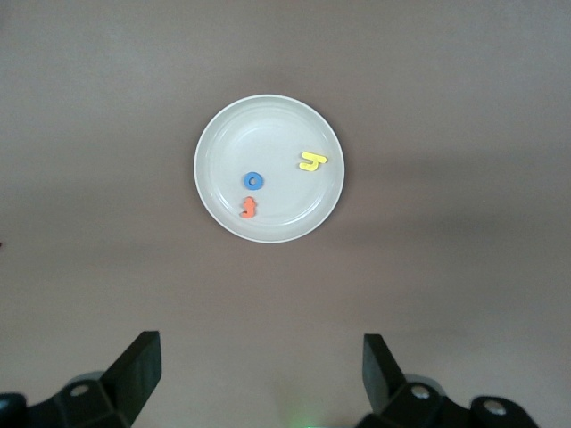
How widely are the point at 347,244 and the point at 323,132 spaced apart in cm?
17.0

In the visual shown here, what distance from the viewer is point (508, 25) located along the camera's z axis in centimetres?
41.6

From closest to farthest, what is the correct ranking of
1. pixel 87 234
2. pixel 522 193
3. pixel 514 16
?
pixel 514 16, pixel 522 193, pixel 87 234

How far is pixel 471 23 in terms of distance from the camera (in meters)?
0.416

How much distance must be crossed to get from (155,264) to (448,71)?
49.0 cm

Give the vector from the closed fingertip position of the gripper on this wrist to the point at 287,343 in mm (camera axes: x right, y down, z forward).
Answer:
(11, 153, 406)

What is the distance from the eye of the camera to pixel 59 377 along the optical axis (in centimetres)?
60.2

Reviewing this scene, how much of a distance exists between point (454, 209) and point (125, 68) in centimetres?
48.4

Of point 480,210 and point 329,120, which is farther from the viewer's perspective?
point 480,210

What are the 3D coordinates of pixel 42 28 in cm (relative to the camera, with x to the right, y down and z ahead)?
(-30.7, -23.4, 42.9)

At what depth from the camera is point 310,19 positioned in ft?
1.373

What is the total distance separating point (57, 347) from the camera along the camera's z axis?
58.2cm

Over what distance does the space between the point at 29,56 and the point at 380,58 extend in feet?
1.467

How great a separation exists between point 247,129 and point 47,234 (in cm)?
34.6

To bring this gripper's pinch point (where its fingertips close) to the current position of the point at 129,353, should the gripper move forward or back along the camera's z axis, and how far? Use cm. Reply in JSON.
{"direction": "back", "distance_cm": 3.6}

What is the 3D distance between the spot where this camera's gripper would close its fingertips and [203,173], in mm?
337

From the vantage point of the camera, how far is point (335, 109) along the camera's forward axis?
451 millimetres

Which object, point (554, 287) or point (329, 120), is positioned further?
point (554, 287)

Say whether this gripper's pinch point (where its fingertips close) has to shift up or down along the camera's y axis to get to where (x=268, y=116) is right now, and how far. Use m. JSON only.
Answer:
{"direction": "up", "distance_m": 0.188}

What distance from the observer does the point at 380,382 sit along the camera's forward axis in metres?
0.119

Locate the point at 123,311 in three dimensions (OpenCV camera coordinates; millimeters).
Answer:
(-267, 157, 558)

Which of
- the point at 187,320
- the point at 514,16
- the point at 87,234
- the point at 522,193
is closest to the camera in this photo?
the point at 514,16

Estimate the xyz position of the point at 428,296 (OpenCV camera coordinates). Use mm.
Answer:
(219, 126, 535)

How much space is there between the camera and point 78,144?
47.3 centimetres

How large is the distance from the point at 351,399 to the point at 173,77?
590 mm

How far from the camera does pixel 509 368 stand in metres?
0.574
